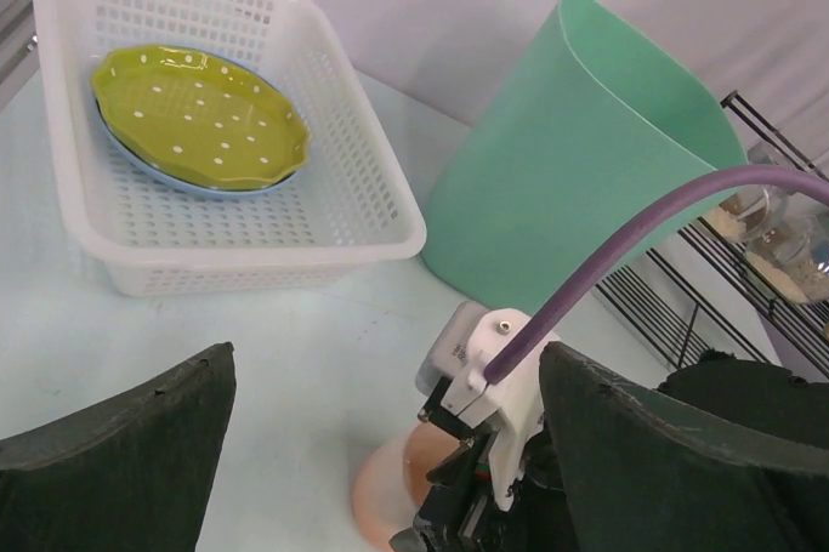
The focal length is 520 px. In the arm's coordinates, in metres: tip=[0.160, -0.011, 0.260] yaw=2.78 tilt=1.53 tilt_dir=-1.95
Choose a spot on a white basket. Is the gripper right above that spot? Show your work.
White basket: pixel (208, 231)
Going straight down, the gripper lands at: (208, 541)
Offset right in the picture ~ -0.053 m
Offset up in the picture ~ 0.246 m
Picture right, in the arm's axes = (cos(yaw), sin(yaw)) = (cos(2.78), sin(2.78)) = (-0.935, 0.354)
Picture up, in the arm's axes = (-sin(yaw), cos(yaw)) = (-0.354, -0.935)
Move = offset right * picture right + offset up * picture up = -0.053 * (-0.935, 0.354) + 0.246 * (-0.354, -0.935) = (-0.038, -0.249) m
Target = tip + move = (0.160, -0.011) + (-0.038, -0.249) = (0.122, -0.260) m
Length of the move = sqrt((-0.038)**2 + (-0.249)**2) = 0.252 m
Lined up (within 0.02 m)? 0.252 >= 0.02, so no
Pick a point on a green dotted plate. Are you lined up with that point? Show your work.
Green dotted plate: pixel (193, 112)
Going straight down, the gripper lands at: (208, 541)
Offset right in the picture ~ -0.097 m
Offset up in the picture ~ 0.363 m
Picture right, in the arm's axes = (cos(yaw), sin(yaw)) = (cos(2.78), sin(2.78)) = (-0.935, 0.354)
Picture up, in the arm's axes = (-sin(yaw), cos(yaw)) = (-0.354, -0.935)
Move = offset right * picture right + offset up * picture up = -0.097 * (-0.935, 0.354) + 0.363 * (-0.354, -0.935) = (-0.038, -0.374) m
Target = tip + move = (0.160, -0.011) + (-0.038, -0.374) = (0.122, -0.385) m
Length of the move = sqrt((-0.038)**2 + (-0.374)**2) = 0.376 m
Lined up (within 0.02 m)? 0.376 >= 0.02, so no
